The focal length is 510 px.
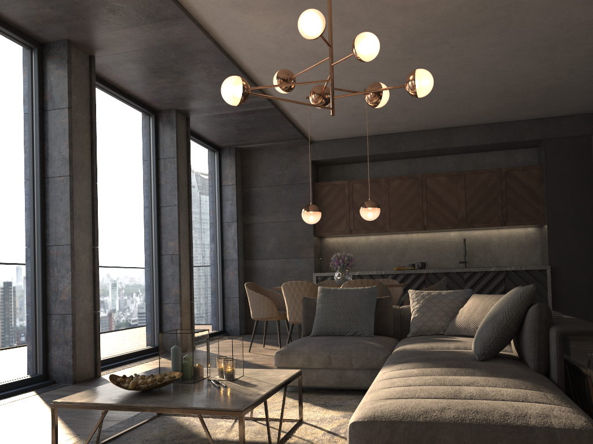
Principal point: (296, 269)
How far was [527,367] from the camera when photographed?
2.63 m

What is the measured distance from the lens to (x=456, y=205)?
25.2 feet

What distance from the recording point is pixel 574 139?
7.12 metres

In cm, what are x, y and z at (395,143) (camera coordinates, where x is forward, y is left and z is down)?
(780, -151, -192)

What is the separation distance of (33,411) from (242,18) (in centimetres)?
345

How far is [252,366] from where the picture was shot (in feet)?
16.7

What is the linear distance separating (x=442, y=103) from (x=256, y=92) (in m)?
2.43

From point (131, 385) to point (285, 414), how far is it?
43.3 inches

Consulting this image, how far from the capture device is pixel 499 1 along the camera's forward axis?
4.14 metres

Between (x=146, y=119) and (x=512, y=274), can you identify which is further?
(x=512, y=274)

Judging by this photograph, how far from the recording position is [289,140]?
7.90 metres

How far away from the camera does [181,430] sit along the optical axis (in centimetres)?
282

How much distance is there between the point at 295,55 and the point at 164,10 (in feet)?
4.66

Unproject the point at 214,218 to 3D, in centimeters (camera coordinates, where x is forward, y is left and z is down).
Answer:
(802, 129, -79)

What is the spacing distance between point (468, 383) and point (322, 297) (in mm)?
2214

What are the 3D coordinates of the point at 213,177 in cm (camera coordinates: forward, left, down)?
(805, 130, -144)

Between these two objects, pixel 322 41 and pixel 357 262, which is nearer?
pixel 322 41

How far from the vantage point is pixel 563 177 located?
715cm

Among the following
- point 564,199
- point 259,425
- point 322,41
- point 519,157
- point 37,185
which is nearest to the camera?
point 259,425

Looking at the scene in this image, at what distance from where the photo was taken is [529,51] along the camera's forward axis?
5077 mm

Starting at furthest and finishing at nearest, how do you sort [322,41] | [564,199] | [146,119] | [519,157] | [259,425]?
1. [519,157]
2. [564,199]
3. [146,119]
4. [322,41]
5. [259,425]

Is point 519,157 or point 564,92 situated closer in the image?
point 564,92

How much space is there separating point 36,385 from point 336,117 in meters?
4.89
